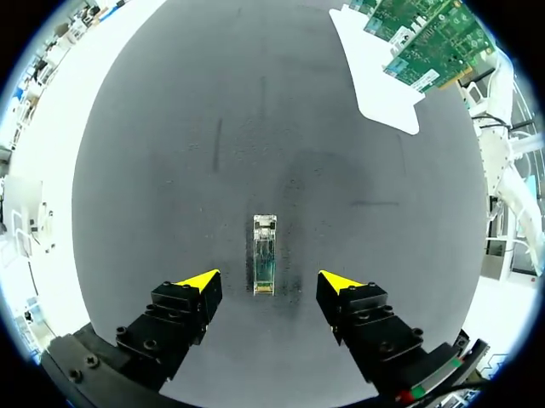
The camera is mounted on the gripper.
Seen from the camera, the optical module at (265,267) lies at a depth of 117mm.
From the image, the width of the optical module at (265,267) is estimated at 15mm.
